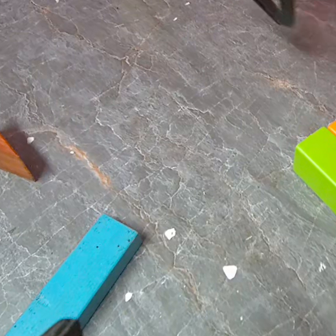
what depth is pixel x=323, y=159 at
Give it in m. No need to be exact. About 0.25m.
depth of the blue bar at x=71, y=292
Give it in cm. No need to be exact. 26cm from the camera.
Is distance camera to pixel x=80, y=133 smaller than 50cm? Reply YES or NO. YES
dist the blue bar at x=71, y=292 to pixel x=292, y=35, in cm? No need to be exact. Just about 29cm.
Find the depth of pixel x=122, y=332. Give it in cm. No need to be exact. Somewhere near 25cm.
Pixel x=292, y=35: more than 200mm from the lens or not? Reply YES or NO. YES
